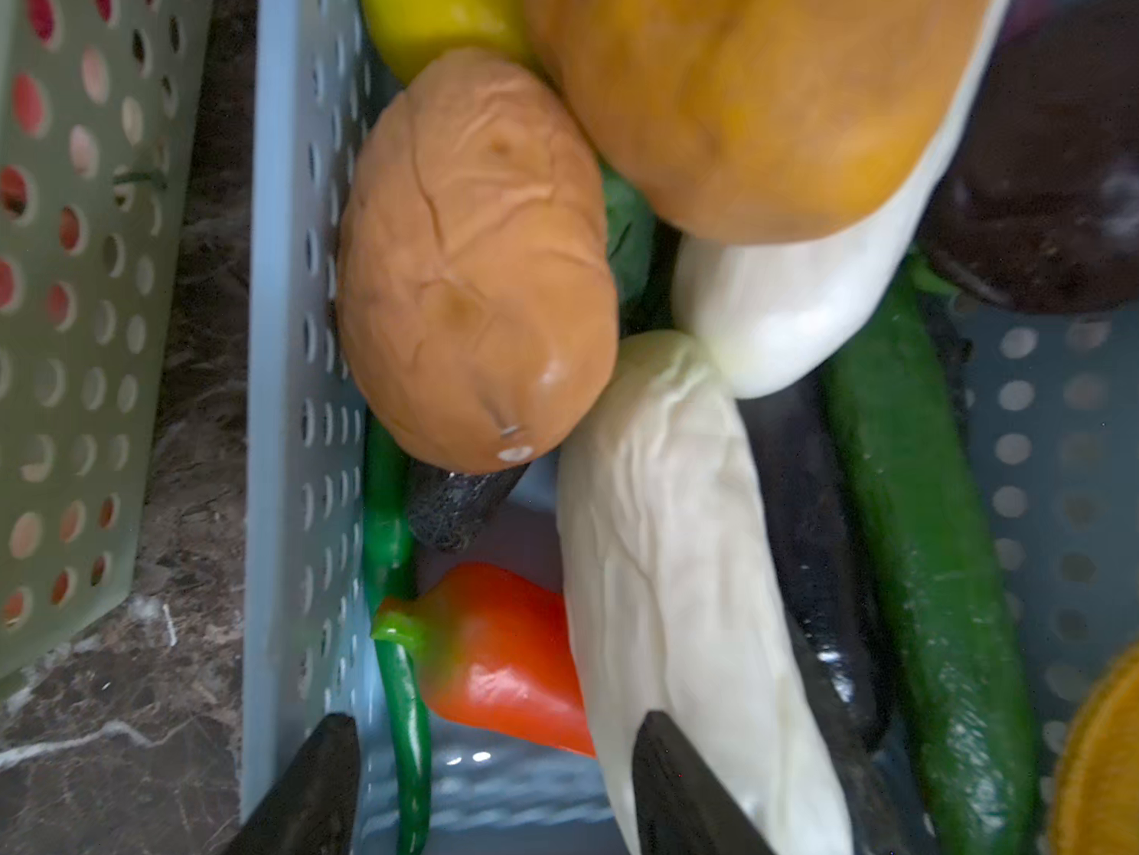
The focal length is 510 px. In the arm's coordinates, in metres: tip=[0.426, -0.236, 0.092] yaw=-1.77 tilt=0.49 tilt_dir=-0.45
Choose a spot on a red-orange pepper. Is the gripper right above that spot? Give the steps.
Red-orange pepper: at (481, 632)
Spot straight below the gripper: (469, 666)
Error right in the image ≈ 0.004 m
Error up in the image ≈ 0.008 m
Image right, in the arm's axes = (cos(yaw), sin(yaw)) = (cos(-1.77), sin(-1.77)) = (-0.198, -0.980)
Image up, in the arm's axes = (-sin(yaw), cos(yaw)) = (0.980, -0.198)
Move = error right × image right + error up × image up = 0.004 × (-0.198, -0.980) + 0.008 × (0.980, -0.198) = (0.007, -0.006) m
Target = tip + move = (0.426, -0.236) + (0.007, -0.006) = (0.433, -0.242) m
Distance to move = √(0.007² + (-0.006)²) = 0.009 m
Lined up (within 0.02 m)? 0.009 < 0.02, so yes
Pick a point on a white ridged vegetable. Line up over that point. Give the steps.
White ridged vegetable: at (676, 610)
Spot straight below the gripper: (469, 666)
Error right in the image ≈ 0.035 m
Error up in the image ≈ 0.023 m
Image right, in the arm's axes = (cos(yaw), sin(yaw)) = (cos(-1.77), sin(-1.77)) = (-0.198, -0.980)
Image up, in the arm's axes = (-sin(yaw), cos(yaw)) = (0.980, -0.198)
Move = error right × image right + error up × image up = 0.035 × (-0.198, -0.980) + 0.023 × (0.980, -0.198) = (0.016, -0.039) m
Target = tip + move = (0.426, -0.236) + (0.016, -0.039) = (0.442, -0.275) m
Distance to move = √(0.016² + (-0.039)²) = 0.042 m
Lined up before the move (within 0.02 m)? 0.042 ≥ 0.02, so no
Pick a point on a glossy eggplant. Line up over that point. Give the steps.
Glossy eggplant: at (824, 578)
Spot straight below the gripper: (469, 666)
Error right in the image ≈ 0.098 m
Error up in the image ≈ 0.019 m
Image right, in the arm's axes = (cos(yaw), sin(yaw)) = (cos(-1.77), sin(-1.77)) = (-0.198, -0.980)
Image up, in the arm's axes = (-sin(yaw), cos(yaw)) = (0.980, -0.198)
Move = error right × image right + error up × image up = 0.098 × (-0.198, -0.980) + 0.019 × (0.980, -0.198) = (-0.001, -0.100) m
Target = tip + move = (0.426, -0.236) + (-0.001, -0.100) = (0.425, -0.336) m
Distance to move = √((-0.001)² + (-0.100)²) = 0.100 m
Lined up before the move (within 0.02 m)? 0.100 ≥ 0.02, so no
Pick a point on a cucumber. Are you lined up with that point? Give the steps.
Cucumber: at (915, 495)
Spot straight below the gripper: (469, 666)
Error right in the image ≈ 0.116 m
Error up in the image ≈ 0.041 m
Image right, in the arm's axes = (cos(yaw), sin(yaw)) = (cos(-1.77), sin(-1.77)) = (-0.198, -0.980)
Image up, in the arm's axes = (-sin(yaw), cos(yaw)) = (0.980, -0.198)
Move = error right × image right + error up × image up = 0.116 × (-0.198, -0.980) + 0.041 × (0.980, -0.198) = (0.017, -0.122) m
Target = tip + move = (0.426, -0.236) + (0.017, -0.122) = (0.443, -0.358) m
Distance to move = √(0.017² + (-0.122)²) = 0.123 m
Lined up (within 0.02 m)? 0.123 ≥ 0.02, so no
